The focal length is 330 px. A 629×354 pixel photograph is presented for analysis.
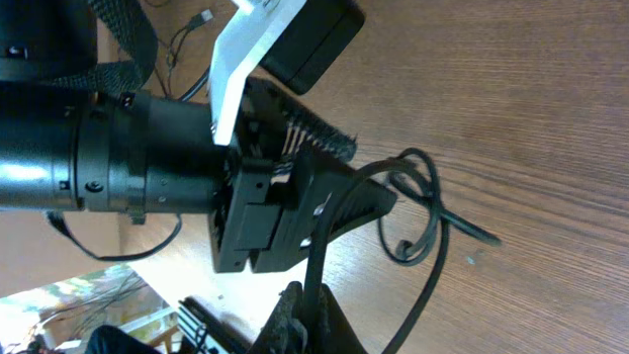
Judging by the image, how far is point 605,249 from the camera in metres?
0.21

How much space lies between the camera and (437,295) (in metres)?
0.29

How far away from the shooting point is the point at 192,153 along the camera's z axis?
140 millimetres

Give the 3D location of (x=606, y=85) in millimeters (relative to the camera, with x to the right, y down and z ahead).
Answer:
(182, -57, 205)

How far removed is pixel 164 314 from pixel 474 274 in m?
2.83

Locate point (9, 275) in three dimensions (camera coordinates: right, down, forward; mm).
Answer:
(-656, 212, 693)

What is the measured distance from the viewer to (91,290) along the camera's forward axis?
7.376ft

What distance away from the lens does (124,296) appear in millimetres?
2363

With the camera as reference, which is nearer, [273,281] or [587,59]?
[587,59]

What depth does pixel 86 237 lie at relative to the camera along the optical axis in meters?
0.79

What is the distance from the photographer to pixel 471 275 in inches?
10.75

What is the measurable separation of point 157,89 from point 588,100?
2.033 feet

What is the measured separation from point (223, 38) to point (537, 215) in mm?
240

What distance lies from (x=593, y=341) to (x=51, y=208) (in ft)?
1.07

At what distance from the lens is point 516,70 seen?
0.773 feet

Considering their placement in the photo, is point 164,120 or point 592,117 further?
point 592,117

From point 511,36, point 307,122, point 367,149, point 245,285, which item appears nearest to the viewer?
point 307,122

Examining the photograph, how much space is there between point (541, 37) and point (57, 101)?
0.919 ft

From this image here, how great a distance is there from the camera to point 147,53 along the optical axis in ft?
0.42

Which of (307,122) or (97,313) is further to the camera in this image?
(97,313)

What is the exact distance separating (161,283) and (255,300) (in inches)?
13.09

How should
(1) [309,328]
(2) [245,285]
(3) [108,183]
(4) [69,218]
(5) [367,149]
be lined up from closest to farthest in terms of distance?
(1) [309,328] < (3) [108,183] < (5) [367,149] < (2) [245,285] < (4) [69,218]

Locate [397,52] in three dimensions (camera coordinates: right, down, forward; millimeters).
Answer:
(74, -111, 293)
